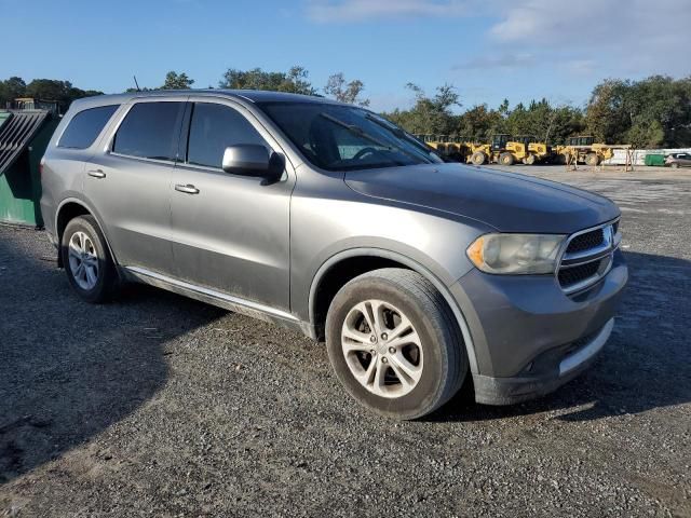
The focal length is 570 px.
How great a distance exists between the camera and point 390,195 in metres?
3.11

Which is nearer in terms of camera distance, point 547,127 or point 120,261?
point 120,261

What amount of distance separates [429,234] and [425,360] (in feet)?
2.11

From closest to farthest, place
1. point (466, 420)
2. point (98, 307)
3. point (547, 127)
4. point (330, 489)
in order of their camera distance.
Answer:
point (330, 489), point (466, 420), point (98, 307), point (547, 127)

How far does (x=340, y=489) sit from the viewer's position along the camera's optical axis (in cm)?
255

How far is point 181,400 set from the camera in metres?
3.34

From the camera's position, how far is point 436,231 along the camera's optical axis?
113 inches

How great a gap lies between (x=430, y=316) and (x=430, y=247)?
1.13 feet

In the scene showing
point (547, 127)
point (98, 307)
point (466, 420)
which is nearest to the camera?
point (466, 420)

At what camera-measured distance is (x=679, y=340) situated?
171 inches

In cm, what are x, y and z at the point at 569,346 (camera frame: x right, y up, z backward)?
(115, -45, -295)

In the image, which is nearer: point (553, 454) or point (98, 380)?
point (553, 454)

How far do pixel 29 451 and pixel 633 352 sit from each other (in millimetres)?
3852

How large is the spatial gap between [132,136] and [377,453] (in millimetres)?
3270

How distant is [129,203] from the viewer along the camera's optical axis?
4496 mm

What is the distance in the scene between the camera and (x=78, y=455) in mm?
2775

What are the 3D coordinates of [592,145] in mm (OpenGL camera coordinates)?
(17572, 8113, -40906)

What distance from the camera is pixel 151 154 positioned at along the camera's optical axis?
4.42 metres

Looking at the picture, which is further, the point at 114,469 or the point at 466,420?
the point at 466,420

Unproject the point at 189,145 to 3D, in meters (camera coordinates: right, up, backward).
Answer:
(-1.13, 0.83, -4.16)

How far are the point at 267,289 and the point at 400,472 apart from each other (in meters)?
1.46

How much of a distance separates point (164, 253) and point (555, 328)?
2819 mm

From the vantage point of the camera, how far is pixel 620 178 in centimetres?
2619
